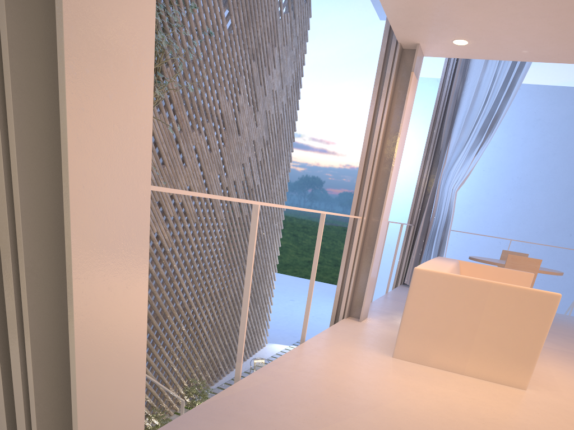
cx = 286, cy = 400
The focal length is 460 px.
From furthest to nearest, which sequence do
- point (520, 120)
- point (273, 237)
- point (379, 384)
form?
point (520, 120) → point (273, 237) → point (379, 384)

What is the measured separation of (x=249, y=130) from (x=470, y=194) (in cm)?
628

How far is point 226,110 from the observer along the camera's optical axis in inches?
148

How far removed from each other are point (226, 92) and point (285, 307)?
5590mm

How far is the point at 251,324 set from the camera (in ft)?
19.0

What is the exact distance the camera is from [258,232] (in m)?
5.17

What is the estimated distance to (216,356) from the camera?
4.84 metres

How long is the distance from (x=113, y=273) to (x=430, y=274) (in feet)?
4.30

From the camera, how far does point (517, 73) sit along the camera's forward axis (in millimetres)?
3242

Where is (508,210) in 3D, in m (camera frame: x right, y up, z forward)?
(4.23, 3.63, 8.80)

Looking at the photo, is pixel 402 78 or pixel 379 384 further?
pixel 402 78

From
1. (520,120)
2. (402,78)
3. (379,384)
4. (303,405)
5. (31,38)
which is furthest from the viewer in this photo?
(520,120)

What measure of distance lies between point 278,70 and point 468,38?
3.56 metres

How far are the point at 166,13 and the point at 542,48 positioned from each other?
228 cm

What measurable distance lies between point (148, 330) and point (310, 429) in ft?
8.55

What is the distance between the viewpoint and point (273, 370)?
57.8 inches

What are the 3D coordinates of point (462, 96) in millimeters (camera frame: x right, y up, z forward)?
(1310, 2266, 3437)

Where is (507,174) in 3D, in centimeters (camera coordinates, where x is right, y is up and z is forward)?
(412, 423, 863)

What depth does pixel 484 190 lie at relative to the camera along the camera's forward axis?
29.0 ft

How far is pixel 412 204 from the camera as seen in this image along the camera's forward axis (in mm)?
3749

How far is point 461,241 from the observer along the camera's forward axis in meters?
9.26

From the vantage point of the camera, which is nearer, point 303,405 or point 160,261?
point 303,405

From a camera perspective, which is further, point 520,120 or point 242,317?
point 520,120
